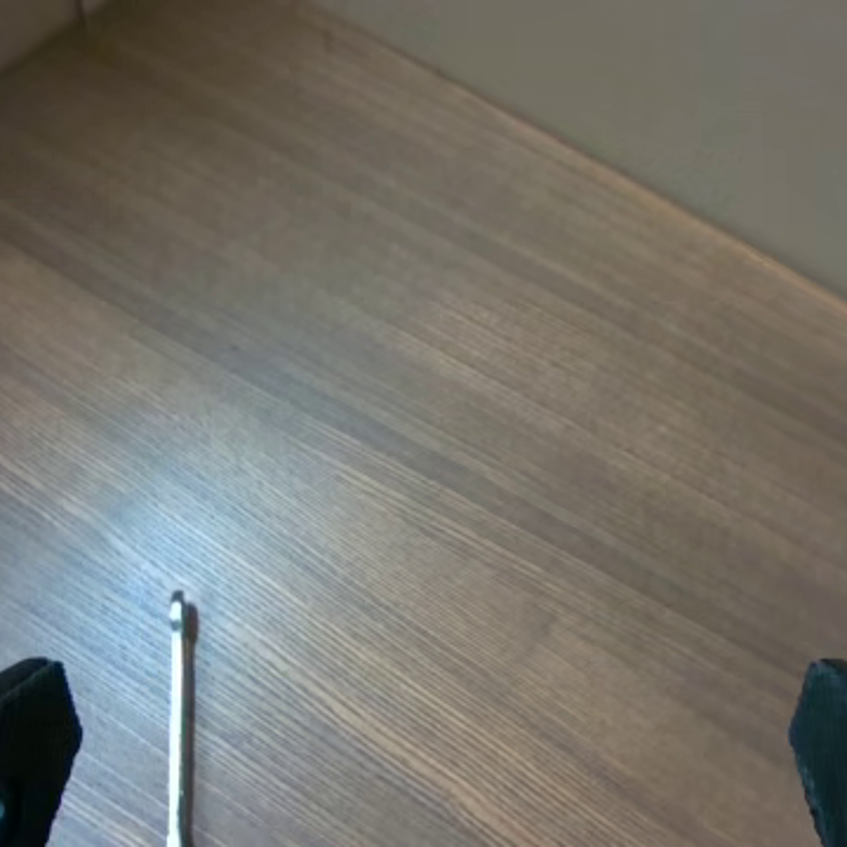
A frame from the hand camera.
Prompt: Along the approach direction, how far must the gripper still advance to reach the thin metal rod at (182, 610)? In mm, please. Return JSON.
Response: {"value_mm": 206}

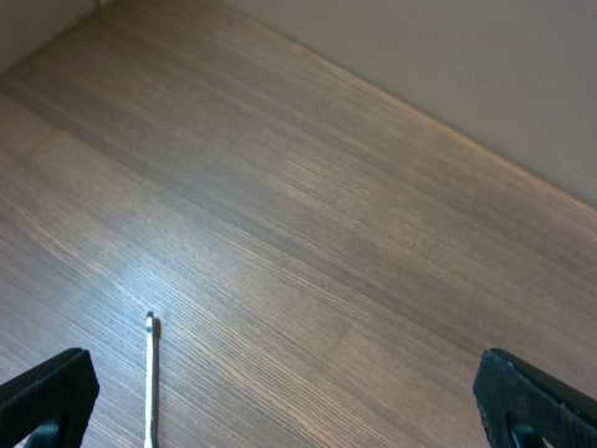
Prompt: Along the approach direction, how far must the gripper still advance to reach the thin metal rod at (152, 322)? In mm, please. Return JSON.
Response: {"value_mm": 206}

